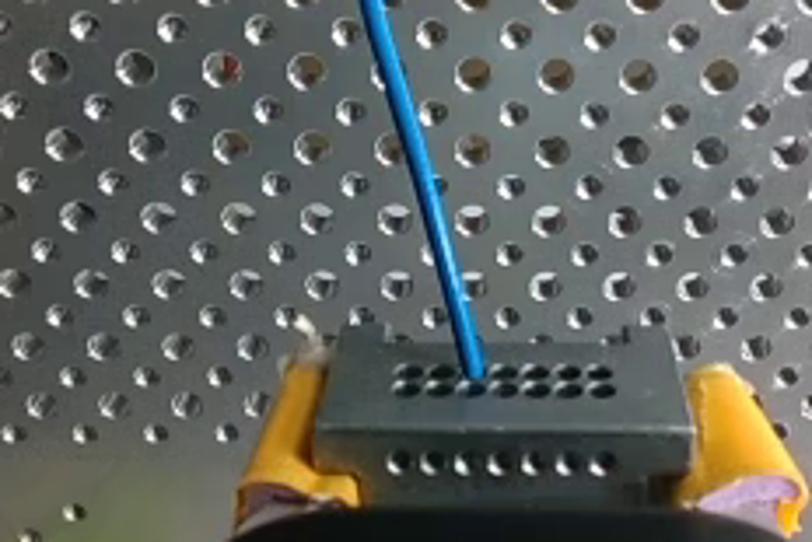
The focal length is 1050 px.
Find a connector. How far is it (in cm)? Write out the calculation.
Position in the image: (502, 417)
Endpoints: (316, 417), (687, 417)
Apparent span = 687 - 316 = 371 px
Actual span: about 4.0 cm
Distance from the camera = focal length * actual span / apparent span = 1050 * 4.0 / 371 = 11.3 cm
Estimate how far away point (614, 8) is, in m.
0.25
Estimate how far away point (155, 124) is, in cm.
25.8
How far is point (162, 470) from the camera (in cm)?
31.1
